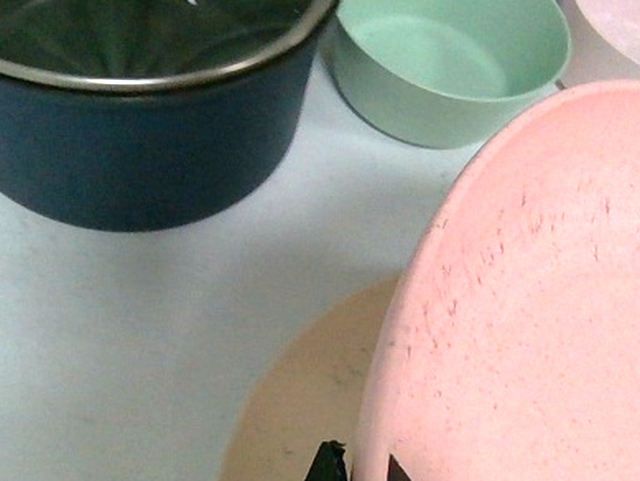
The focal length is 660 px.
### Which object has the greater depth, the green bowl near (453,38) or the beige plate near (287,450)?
The green bowl is more distant.

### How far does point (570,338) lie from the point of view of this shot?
I'd say 153 mm.

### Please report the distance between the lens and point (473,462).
Looks like 126 mm.

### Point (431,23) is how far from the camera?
I'd say 379 mm.

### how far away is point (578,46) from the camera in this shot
Depth: 361 mm.

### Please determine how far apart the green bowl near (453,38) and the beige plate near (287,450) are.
It comes to 262 mm.

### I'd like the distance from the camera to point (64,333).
Roughly 241 mm.

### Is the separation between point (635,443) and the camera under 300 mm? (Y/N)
Y.

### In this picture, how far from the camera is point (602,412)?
Somewhere near 148 mm.

